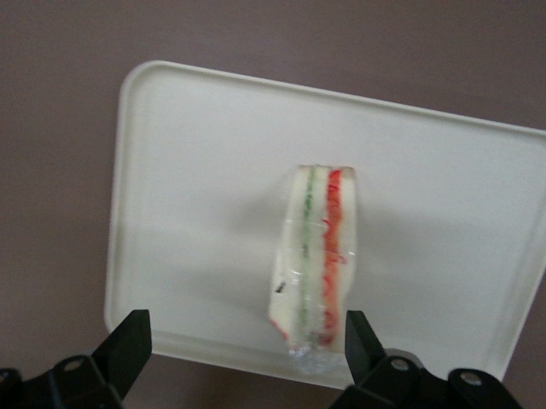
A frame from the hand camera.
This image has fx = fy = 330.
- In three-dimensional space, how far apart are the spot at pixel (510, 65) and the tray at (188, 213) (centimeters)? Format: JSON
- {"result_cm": 29.0}
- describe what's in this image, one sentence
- A wrapped sandwich-like item with green and red stripes sits on a pale tray on a brownish surface, with two black gripper fingers at the bottom edge.
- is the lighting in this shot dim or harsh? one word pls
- Dim
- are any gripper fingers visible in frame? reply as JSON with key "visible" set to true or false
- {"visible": true}
